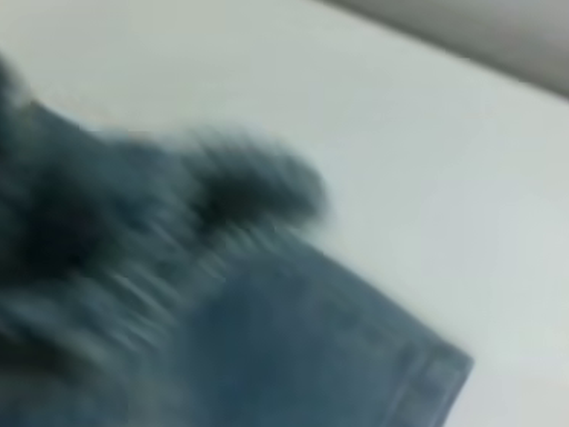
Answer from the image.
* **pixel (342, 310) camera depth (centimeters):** 44.7
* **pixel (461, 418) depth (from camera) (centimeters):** 42.8
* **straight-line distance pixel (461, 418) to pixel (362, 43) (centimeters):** 20.1
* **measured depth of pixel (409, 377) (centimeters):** 43.5
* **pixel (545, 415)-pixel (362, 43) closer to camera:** pixel (545, 415)
